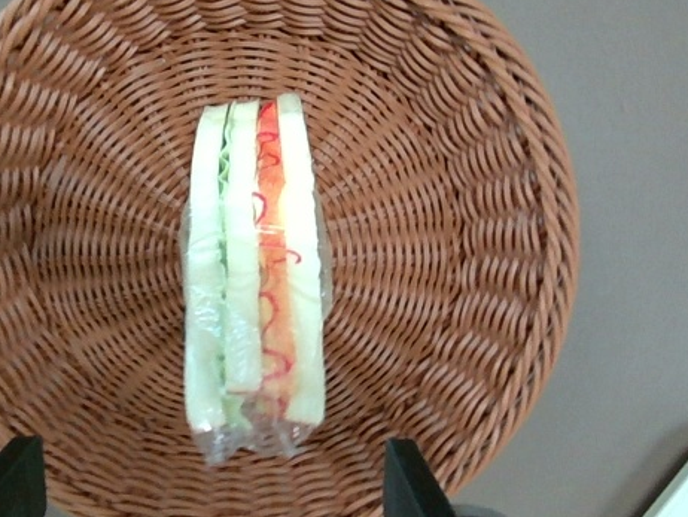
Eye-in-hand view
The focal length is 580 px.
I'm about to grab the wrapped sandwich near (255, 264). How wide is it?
roughly 2.0 in
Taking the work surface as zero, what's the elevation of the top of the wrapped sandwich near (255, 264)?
roughly 5.1 in
